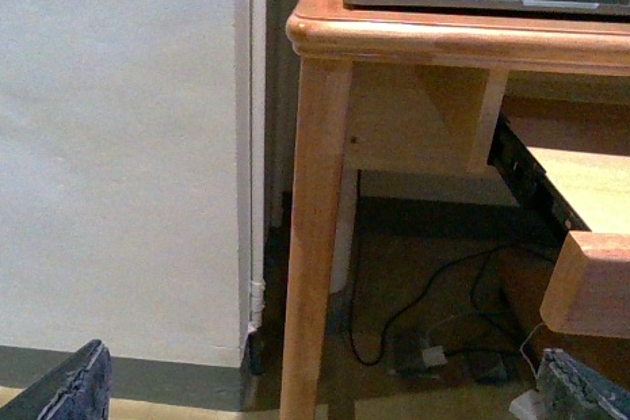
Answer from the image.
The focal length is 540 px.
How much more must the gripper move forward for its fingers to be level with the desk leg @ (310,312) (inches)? 13.1 in
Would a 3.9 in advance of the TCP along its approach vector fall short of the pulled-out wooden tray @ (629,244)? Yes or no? yes
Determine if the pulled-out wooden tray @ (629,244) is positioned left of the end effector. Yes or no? no
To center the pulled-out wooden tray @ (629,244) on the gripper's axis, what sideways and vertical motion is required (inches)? right 5.8 in / down 1.8 in
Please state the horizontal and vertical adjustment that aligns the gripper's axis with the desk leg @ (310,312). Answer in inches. right 1.0 in / down 9.2 in
